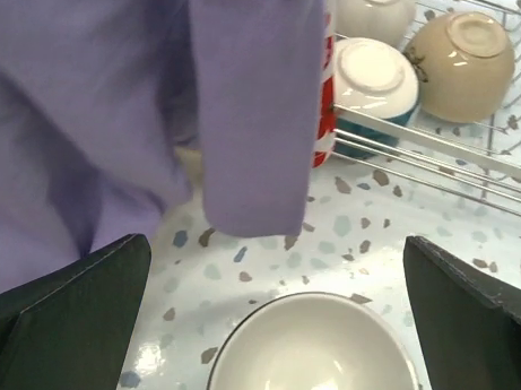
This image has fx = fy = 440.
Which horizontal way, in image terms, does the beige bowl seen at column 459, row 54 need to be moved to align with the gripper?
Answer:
left
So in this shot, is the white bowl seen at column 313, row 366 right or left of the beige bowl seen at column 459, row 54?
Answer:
left
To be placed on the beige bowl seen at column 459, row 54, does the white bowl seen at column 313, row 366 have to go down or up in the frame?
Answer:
up
